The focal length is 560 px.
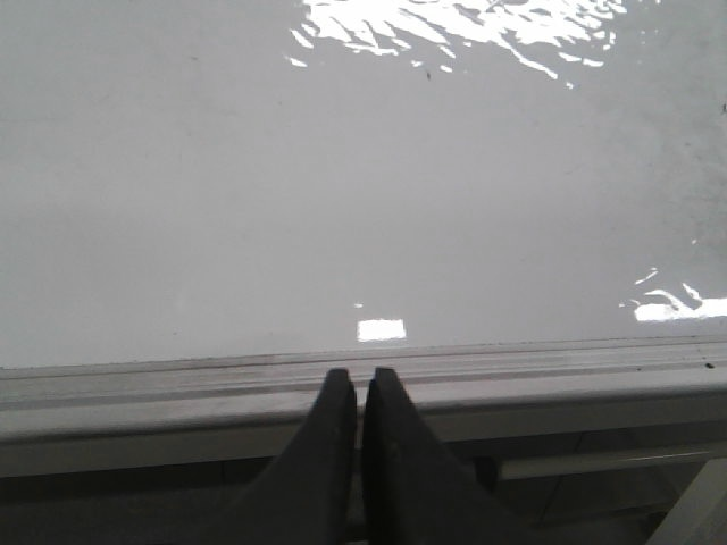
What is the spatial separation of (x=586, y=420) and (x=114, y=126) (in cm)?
19.7

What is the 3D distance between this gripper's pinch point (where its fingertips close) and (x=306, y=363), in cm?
6.9

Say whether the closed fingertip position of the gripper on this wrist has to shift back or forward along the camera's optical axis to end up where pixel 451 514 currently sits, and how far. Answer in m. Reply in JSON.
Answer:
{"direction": "back", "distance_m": 0.050}

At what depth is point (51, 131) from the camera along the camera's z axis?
188 millimetres

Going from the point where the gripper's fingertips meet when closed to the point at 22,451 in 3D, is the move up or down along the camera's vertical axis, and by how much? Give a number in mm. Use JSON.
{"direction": "down", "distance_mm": 24}

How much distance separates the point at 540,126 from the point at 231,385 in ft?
0.523

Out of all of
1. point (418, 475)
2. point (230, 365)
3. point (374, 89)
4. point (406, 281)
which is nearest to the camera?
point (418, 475)

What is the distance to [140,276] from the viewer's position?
180 mm

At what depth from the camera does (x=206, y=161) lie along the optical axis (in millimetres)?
199

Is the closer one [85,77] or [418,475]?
[418,475]

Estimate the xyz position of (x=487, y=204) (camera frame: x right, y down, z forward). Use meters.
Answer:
(0.048, -0.017, 0.218)

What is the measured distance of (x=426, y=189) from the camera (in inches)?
8.51

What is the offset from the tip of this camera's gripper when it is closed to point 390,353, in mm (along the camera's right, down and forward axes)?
(9, 2, 74)

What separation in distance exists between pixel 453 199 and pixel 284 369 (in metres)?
0.091

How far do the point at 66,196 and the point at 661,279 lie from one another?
0.213 metres

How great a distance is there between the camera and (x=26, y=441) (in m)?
0.158

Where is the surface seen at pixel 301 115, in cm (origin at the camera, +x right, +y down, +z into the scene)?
(-2.4, -5.1, 21.3)

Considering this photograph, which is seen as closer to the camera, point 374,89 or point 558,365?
point 558,365

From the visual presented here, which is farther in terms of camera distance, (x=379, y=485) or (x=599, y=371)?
(x=599, y=371)

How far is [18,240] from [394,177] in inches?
5.03

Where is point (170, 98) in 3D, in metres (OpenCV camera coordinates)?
(-0.069, -0.054, 0.200)

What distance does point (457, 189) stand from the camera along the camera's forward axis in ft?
0.717

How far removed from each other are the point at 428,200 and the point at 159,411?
0.118 meters

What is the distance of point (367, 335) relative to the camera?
19.1cm

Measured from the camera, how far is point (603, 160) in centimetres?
22.6

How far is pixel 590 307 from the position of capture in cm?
20.7

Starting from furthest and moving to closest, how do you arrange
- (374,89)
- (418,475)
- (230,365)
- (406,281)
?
(374,89), (406,281), (230,365), (418,475)
